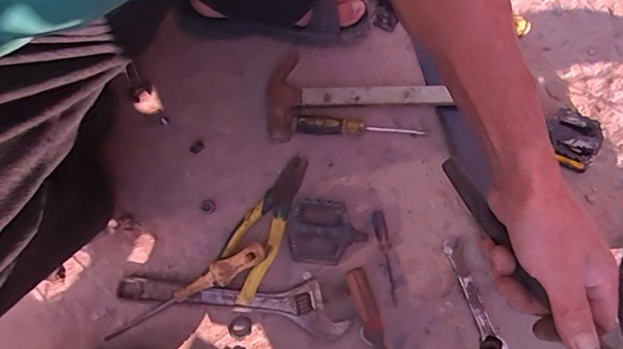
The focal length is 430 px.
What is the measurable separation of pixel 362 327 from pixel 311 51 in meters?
0.40

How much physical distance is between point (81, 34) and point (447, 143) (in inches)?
18.04

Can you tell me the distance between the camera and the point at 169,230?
591mm

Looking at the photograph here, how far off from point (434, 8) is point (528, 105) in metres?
0.10

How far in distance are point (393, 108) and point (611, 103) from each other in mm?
352

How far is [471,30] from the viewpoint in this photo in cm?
31.5

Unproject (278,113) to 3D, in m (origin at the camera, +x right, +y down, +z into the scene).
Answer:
(-0.044, -0.084, 0.596)

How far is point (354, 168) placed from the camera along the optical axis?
614 millimetres

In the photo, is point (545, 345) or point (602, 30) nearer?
point (545, 345)

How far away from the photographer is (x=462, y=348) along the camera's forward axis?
1.795 feet

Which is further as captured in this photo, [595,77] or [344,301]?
[595,77]

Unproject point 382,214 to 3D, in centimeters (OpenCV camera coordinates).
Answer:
(9.8, 5.4, 58.9)

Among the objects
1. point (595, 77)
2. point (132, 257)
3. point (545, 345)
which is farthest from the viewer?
point (595, 77)

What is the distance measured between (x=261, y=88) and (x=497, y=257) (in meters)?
0.41

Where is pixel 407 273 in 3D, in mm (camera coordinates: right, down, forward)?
(129, 131, 577)

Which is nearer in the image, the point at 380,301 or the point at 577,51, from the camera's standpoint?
the point at 380,301

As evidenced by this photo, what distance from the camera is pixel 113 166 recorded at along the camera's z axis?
61.1 centimetres

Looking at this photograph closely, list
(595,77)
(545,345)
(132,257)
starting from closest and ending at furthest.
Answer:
(545,345), (132,257), (595,77)

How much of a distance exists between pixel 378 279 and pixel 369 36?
363 millimetres

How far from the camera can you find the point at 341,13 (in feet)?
2.06

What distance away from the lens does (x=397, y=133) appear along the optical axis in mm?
621

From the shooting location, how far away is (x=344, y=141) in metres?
0.62

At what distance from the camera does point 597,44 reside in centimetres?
64.7
